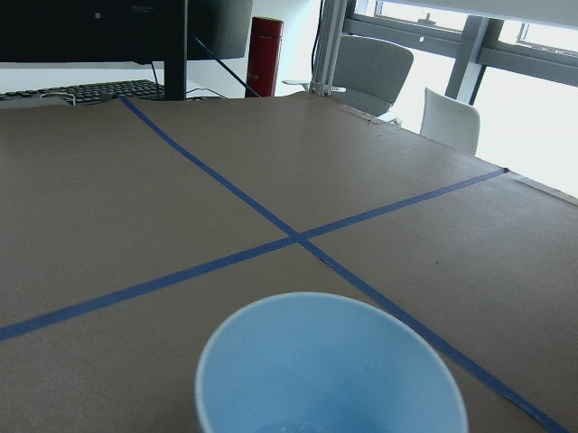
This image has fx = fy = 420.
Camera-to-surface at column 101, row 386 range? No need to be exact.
From where the picture was taken, the surface at column 101, row 386 is about 20 cm away.
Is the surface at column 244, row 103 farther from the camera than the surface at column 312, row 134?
yep
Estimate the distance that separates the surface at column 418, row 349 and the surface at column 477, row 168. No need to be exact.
Straight-line distance, the surface at column 418, row 349 to the surface at column 477, row 168: 48 cm.
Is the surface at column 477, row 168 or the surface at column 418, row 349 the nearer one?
Out of the surface at column 477, row 168 and the surface at column 418, row 349, closest to the camera is the surface at column 418, row 349.
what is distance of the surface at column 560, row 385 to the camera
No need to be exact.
The distance between the camera and the surface at column 560, row 385 comes out to 25 cm.
